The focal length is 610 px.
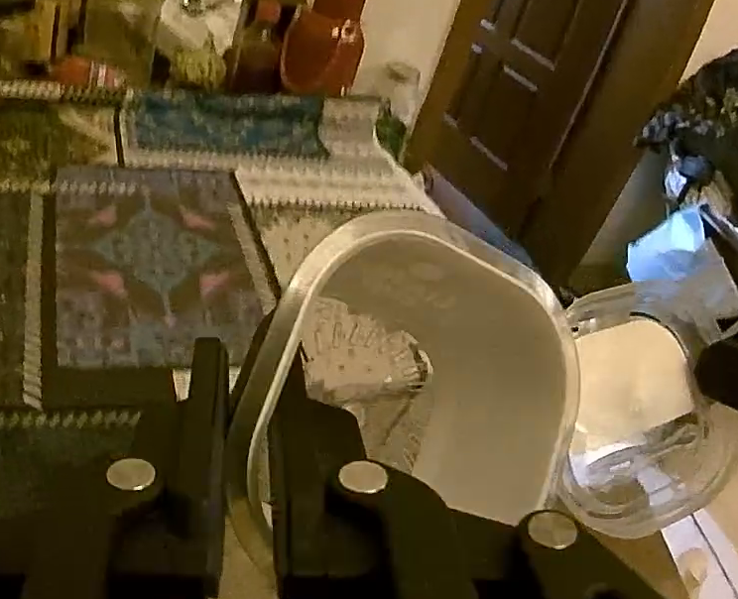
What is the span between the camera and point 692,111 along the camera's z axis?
1489 millimetres

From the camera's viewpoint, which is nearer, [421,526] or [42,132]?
[421,526]

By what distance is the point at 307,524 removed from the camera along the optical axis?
7.9cm

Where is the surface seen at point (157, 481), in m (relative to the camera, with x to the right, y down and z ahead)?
(-0.028, 0.026, 0.078)

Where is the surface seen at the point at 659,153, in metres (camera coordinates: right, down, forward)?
(0.867, -0.385, 1.605)

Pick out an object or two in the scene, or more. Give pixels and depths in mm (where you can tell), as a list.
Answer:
- white-lined dark plastic tub (433,359)
- patchwork-covered table (12,250): 442 mm

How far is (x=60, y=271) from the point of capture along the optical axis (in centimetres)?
44.8

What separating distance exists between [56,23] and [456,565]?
0.777 metres

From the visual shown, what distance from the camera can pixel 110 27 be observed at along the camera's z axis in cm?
60.8

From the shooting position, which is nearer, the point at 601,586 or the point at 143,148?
the point at 601,586

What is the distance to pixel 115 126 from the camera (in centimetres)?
61.8

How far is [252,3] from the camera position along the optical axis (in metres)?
0.711

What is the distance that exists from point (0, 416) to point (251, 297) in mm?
231

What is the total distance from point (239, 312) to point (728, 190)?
1.442 meters

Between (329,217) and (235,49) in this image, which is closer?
(329,217)

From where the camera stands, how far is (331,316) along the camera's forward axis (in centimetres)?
52.6

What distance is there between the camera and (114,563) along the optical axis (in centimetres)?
6.6

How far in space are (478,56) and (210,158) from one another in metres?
1.688
